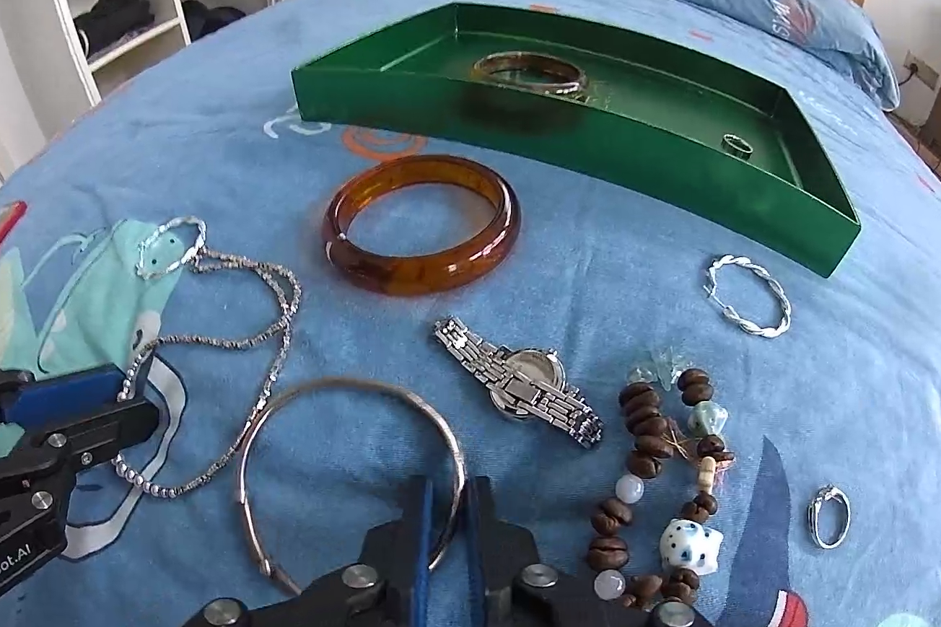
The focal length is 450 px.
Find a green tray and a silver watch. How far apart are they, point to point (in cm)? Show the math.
Green tray: pixel (583, 120), depth: about 16.1 cm
Silver watch: pixel (518, 387), depth: about 12.5 cm
Difference across the image: about 11.7 cm
Depth difference = 16.1 - 12.5 = 3.6 cm
Distance = sqrt(difference across the image^2 + depth difference^2) = sqrt(11.7^2 + 3.6^2) = 12.2 cm
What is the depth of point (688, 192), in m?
0.162
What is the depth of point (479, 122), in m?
0.183
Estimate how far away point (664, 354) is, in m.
0.130
